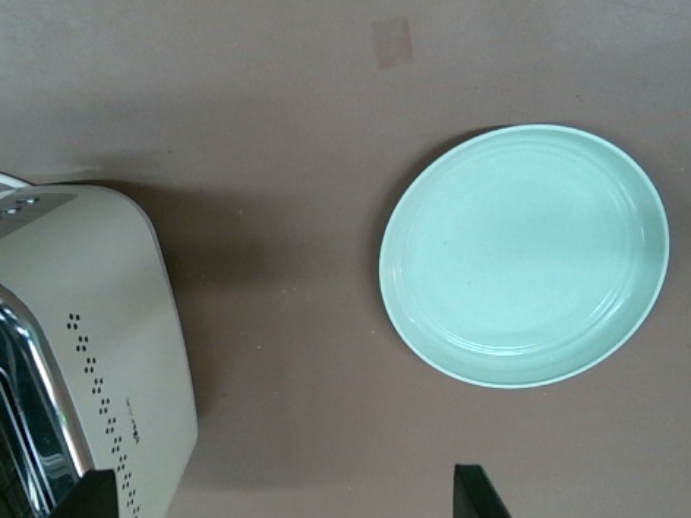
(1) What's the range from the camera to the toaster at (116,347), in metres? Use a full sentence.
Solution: The z-distance from the camera to the toaster at (116,347) is 0.324 metres.
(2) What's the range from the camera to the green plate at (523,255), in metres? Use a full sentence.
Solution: The z-distance from the camera to the green plate at (523,255) is 0.417 metres.
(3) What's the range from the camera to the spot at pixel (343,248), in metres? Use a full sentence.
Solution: The z-distance from the camera to the spot at pixel (343,248) is 0.425 metres.
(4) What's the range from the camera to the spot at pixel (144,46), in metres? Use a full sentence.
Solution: The z-distance from the camera to the spot at pixel (144,46) is 0.376 metres.
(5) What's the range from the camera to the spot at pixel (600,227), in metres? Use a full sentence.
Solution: The z-distance from the camera to the spot at pixel (600,227) is 0.406 metres.
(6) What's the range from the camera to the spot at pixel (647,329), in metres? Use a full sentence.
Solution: The z-distance from the camera to the spot at pixel (647,329) is 0.443 metres.
